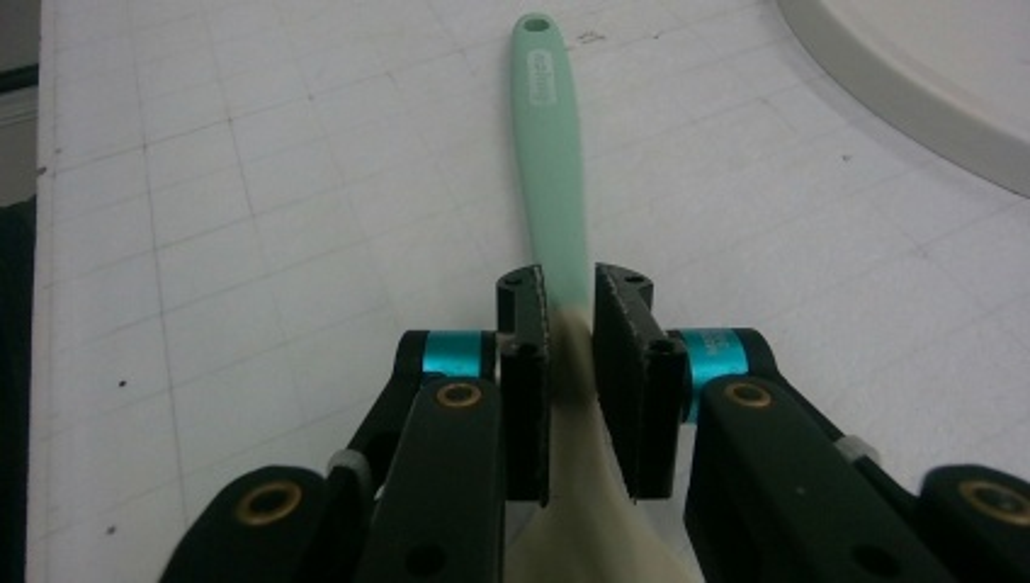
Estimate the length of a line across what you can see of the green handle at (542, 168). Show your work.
Physical span ≈ 1.6 cm
Endpoints: (517, 171), (580, 165)
Span in the image = sqrt((580 - 517)^2 + (171 - 165)^2) = 63 px
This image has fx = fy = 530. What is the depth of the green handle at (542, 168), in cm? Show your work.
Distance from the camera = focal length * physical span / span in the image = 530 * 1.6 / 63 = 13.5 cm
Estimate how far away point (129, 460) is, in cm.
10.2
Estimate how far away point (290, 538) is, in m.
0.05
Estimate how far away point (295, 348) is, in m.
0.11
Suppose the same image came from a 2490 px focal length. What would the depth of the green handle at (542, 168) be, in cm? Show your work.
Distance from the camera = focal length * physical span / span in the image = 2490 * 1.6 / 63 = 63.2 cm
